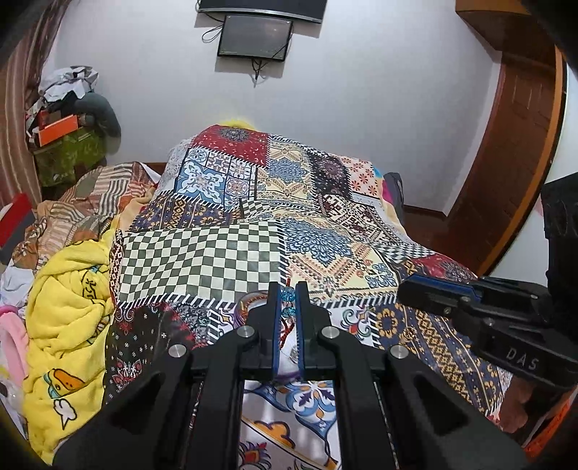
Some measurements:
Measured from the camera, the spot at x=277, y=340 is 7.8 cm away.
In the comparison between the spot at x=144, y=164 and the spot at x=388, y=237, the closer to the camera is the spot at x=388, y=237.
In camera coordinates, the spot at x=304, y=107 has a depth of 127.3 cm.
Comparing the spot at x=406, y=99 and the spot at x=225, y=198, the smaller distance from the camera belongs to the spot at x=225, y=198.
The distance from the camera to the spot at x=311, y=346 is 7.3 cm.
